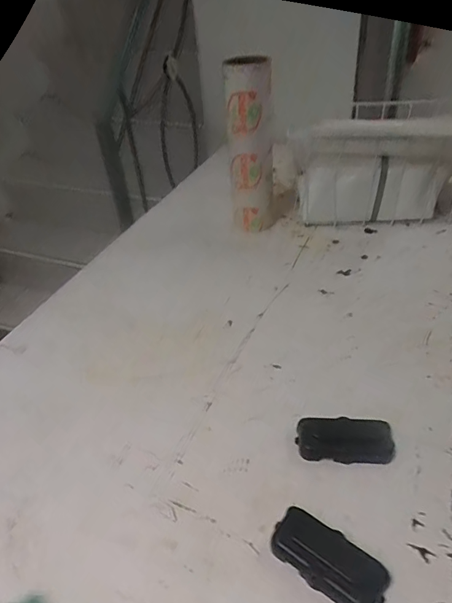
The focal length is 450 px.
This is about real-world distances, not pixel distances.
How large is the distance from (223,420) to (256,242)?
421mm

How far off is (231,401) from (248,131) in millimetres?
484

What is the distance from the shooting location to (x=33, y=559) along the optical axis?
45.1cm

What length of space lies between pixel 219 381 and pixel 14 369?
318mm

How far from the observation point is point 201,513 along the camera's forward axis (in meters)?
0.478

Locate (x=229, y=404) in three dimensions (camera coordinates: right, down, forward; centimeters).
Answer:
(0.4, 13.5, 58.6)

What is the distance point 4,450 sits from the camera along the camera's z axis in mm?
571

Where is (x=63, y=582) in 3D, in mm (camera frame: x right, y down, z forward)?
(-156, 270, 430)

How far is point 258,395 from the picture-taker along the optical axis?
0.598 meters

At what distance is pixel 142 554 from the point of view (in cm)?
44.7

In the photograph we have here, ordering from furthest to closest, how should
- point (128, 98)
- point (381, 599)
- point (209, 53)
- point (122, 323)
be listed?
point (209, 53)
point (128, 98)
point (122, 323)
point (381, 599)

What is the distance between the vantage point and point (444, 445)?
51.7 cm

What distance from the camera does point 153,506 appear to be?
485 millimetres

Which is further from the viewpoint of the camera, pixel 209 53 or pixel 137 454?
pixel 209 53

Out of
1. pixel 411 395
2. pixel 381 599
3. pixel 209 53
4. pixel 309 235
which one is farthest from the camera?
pixel 209 53

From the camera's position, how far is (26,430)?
604 millimetres

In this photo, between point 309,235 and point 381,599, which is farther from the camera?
point 309,235

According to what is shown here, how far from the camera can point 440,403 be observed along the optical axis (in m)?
0.567

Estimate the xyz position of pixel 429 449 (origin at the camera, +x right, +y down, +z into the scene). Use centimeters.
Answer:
(23.4, 17.0, 51.4)

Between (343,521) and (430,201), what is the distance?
2.055 ft

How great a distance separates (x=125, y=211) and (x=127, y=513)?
827mm

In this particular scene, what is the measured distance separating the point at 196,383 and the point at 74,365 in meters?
0.203

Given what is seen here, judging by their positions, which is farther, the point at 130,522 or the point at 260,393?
the point at 260,393
